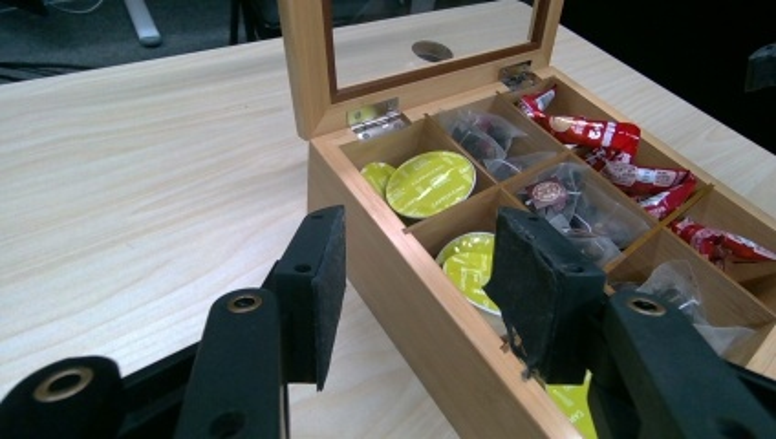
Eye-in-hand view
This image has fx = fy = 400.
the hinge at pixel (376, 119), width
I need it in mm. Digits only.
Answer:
20
